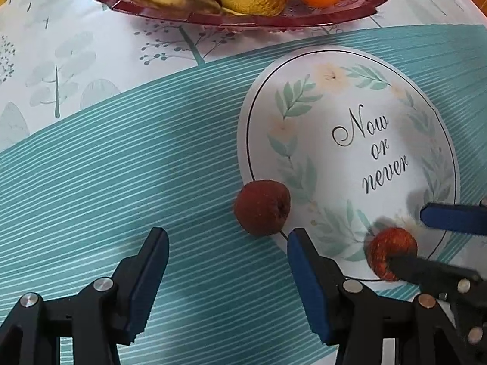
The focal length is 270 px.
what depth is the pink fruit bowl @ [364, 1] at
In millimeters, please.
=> Approx. 148 millimeters.
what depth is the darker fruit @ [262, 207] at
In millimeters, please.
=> Approx. 134 millimeters.
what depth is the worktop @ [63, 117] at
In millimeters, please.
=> Approx. 186 millimeters.
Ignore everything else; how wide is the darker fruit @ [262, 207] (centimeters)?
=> Approx. 3.0 centimeters.
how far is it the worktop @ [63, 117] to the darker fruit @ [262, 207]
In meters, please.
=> Approx. 0.172 meters.
